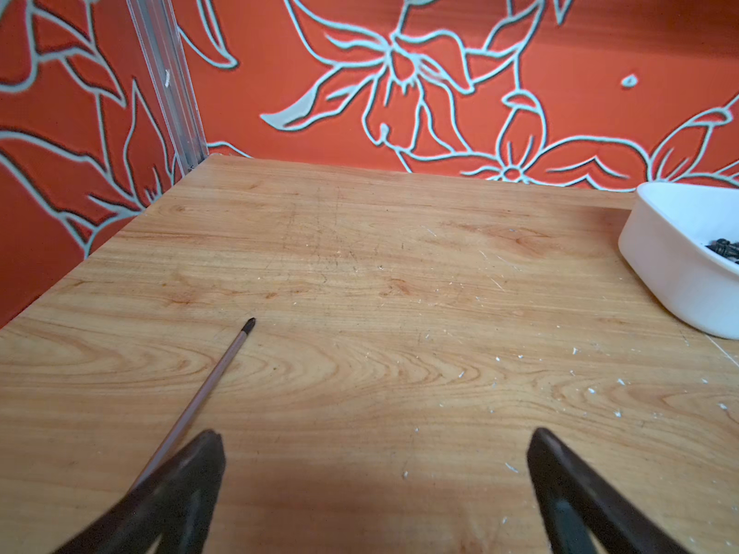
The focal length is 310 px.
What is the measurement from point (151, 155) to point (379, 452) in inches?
17.52

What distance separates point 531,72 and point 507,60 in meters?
0.04

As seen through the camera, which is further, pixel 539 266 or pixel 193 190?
pixel 193 190

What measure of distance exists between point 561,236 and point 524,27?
0.25 m

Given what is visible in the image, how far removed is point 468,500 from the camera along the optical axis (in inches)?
6.47

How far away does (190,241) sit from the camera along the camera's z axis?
0.31 metres

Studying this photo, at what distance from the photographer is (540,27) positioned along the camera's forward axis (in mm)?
378

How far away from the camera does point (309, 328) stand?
0.24 metres

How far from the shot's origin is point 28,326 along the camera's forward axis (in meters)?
0.23

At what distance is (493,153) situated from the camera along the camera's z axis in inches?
18.51

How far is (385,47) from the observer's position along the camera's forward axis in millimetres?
401

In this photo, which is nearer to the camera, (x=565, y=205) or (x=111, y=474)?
(x=111, y=474)

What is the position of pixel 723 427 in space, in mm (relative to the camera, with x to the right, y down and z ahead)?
(228, 91, 198)

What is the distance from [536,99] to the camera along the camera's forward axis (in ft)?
1.39

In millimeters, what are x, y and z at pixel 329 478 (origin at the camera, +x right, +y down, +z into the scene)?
(-21, 100, 168)

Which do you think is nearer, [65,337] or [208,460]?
[208,460]

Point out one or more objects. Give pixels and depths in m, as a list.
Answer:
- storage box (693, 297): 0.248 m

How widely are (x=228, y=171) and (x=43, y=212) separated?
19.8 centimetres
